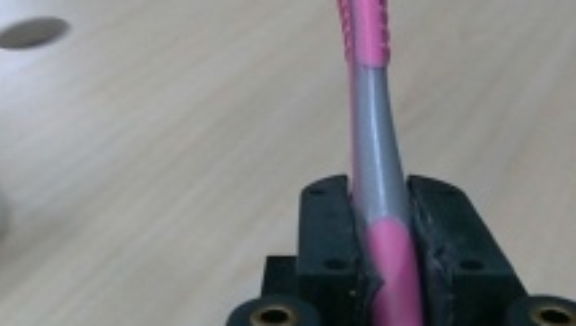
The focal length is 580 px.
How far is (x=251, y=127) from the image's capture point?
0.988 ft

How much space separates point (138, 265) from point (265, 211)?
5.6 centimetres

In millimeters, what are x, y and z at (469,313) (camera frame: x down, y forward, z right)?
(18, 68, 22)

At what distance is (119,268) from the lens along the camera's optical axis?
23.1cm

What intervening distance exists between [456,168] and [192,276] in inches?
4.99

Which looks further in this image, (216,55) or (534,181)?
(216,55)

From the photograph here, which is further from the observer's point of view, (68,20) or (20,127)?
(68,20)

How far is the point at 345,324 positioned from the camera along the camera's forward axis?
0.07 meters

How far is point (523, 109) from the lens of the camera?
297 mm

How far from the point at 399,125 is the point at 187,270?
13.1 centimetres

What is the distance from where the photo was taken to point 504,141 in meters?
0.28

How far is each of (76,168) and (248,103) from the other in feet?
0.31

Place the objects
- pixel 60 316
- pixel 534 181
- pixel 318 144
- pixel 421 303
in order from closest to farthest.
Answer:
pixel 421 303
pixel 60 316
pixel 534 181
pixel 318 144

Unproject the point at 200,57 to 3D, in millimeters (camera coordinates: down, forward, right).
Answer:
(-64, 365, -53)

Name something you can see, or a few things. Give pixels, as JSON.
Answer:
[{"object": "handle", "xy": [372, 130]}]

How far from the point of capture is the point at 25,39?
1.322 feet

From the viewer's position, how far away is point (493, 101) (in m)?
0.30

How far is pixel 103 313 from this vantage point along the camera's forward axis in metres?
0.21
